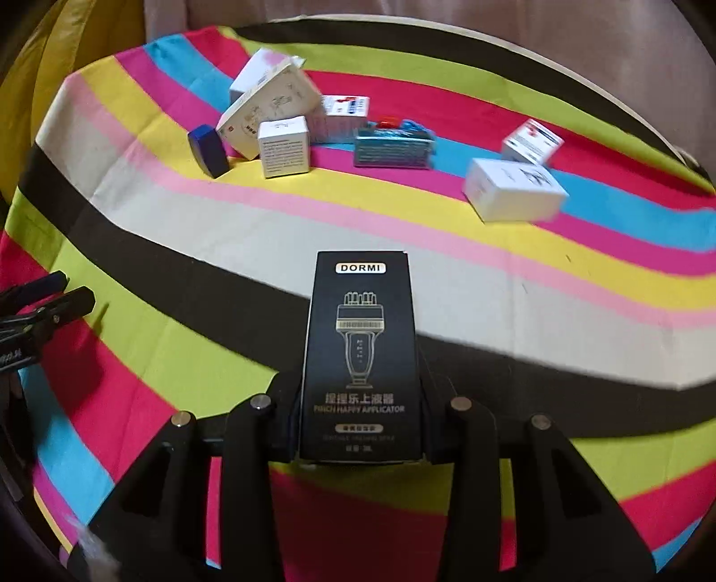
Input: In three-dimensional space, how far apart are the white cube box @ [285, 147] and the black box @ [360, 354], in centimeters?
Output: 16.7 centimeters
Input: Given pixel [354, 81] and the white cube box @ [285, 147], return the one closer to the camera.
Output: The white cube box @ [285, 147]
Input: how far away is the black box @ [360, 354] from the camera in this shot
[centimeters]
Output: 8.4 centimeters
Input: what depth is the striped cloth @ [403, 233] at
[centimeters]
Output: 15.2 centimeters
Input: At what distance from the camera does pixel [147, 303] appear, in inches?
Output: 4.6 inches
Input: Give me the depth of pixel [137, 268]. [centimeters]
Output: 13.1 centimeters
